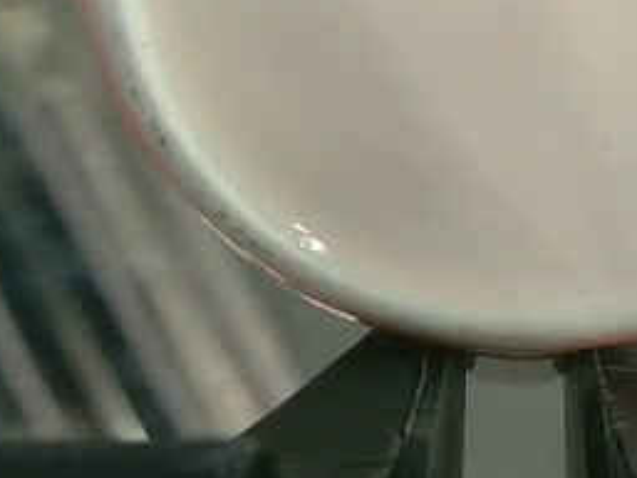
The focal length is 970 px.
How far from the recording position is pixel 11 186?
0.37 m

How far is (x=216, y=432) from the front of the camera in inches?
14.67

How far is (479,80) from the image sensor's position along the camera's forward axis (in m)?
0.09

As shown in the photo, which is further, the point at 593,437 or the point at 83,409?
the point at 83,409

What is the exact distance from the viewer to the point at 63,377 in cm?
35.1

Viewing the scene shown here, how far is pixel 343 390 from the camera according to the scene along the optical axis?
95mm

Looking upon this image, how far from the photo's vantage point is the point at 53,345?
35.3cm

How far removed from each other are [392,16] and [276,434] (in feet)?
0.12

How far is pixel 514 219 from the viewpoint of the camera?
89mm

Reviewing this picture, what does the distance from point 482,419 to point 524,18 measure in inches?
15.18

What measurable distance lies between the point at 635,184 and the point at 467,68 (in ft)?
0.06

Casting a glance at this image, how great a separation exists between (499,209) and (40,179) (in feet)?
1.01

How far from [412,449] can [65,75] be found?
34.3cm

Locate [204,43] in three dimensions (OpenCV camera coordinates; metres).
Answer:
(-0.010, -0.018, 0.089)

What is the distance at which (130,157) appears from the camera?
397mm

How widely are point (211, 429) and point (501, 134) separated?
0.987 ft

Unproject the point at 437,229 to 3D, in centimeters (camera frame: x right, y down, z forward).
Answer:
(1.1, -0.1, 9.1)

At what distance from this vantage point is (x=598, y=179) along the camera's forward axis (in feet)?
0.28

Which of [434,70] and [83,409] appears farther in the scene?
[83,409]

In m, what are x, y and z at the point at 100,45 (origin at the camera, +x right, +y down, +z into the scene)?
(-0.019, -0.018, 0.091)
